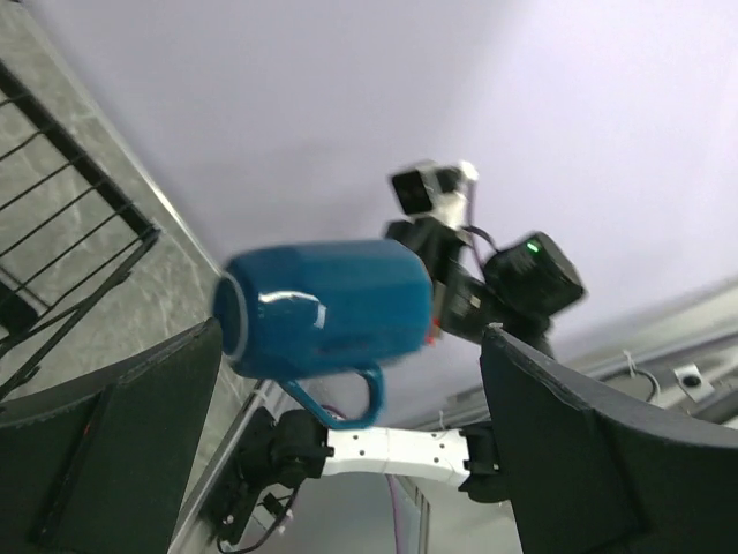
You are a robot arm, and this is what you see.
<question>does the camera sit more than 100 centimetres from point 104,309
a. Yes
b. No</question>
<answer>b</answer>
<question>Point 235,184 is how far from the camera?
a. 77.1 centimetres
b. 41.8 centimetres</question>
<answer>a</answer>
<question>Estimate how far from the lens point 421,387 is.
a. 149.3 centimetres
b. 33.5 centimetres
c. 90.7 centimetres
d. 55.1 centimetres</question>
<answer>c</answer>
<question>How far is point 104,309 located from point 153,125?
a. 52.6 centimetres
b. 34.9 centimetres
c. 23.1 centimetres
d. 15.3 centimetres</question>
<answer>b</answer>
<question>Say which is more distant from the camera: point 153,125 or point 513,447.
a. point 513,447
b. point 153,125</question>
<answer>b</answer>
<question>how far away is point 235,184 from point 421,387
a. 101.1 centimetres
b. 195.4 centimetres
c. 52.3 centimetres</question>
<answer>c</answer>
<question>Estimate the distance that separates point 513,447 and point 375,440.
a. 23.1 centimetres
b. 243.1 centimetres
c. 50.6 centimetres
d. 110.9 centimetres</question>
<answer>c</answer>
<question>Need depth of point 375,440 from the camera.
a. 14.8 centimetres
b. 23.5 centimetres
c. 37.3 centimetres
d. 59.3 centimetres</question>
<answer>d</answer>
